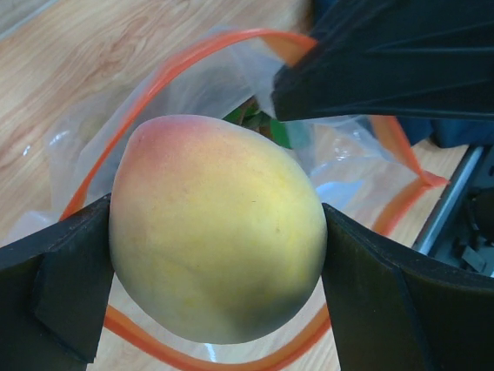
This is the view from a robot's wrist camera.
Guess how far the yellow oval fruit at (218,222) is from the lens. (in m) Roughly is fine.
0.10 m
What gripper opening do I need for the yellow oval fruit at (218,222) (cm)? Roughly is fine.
7 cm
